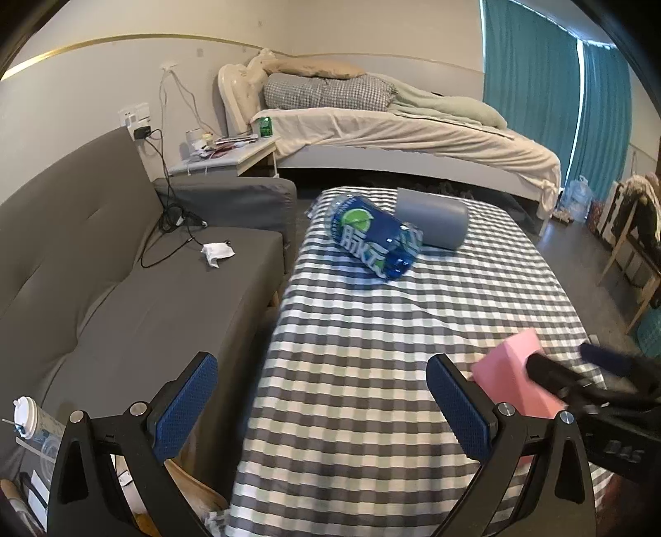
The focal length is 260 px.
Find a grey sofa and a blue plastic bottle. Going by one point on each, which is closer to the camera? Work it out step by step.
Grey sofa: at (124, 281), depth ≈ 61.7 cm
Blue plastic bottle: at (374, 235), depth ≈ 25.4 cm
Depths: 25.4 < 61.7
Closer to the camera: blue plastic bottle
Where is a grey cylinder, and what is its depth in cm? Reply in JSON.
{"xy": [431, 223], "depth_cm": 29.8}
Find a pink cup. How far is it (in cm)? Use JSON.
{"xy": [512, 372], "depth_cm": 13.3}
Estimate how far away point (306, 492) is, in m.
0.131
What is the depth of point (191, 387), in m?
0.083
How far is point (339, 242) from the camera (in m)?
0.304
